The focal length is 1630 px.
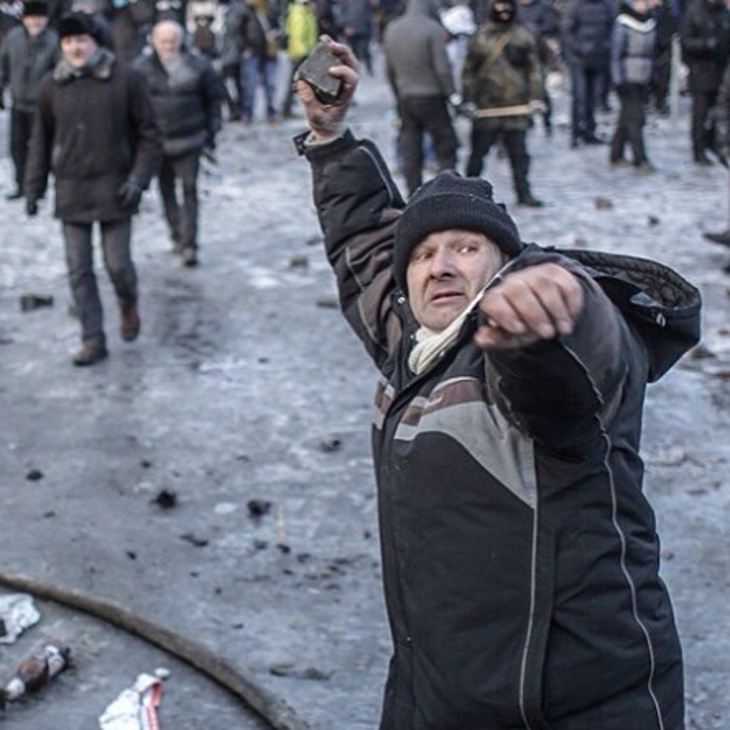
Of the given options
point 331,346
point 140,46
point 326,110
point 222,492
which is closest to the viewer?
point 326,110

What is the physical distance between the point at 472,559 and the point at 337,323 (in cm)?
731

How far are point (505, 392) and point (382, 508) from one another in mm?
530

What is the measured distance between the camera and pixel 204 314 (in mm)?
10513

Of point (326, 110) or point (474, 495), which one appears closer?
point (474, 495)

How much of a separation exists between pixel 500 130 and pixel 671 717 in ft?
35.0

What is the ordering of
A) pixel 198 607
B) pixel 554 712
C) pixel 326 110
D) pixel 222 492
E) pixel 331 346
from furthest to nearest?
pixel 331 346
pixel 222 492
pixel 198 607
pixel 326 110
pixel 554 712

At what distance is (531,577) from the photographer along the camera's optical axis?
113 inches

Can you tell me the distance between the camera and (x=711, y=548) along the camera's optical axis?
6634mm

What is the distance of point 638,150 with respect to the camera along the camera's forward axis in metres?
15.1

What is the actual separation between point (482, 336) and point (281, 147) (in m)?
15.3

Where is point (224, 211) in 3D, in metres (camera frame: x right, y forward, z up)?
(-1.19, 13.83, 1.30)

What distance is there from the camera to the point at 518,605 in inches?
113

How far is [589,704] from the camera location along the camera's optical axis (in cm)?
289

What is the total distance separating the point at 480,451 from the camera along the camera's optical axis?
2.88 meters

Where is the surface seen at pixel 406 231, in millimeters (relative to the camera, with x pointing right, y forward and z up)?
(80, 3140, 257)

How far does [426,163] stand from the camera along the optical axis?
1525 cm

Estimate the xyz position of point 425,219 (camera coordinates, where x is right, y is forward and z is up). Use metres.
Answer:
(0.11, 3.10, 0.28)

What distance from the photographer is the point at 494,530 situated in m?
2.89

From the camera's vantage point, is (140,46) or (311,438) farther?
(140,46)

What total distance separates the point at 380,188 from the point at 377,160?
0.07m

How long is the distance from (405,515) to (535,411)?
17.2 inches
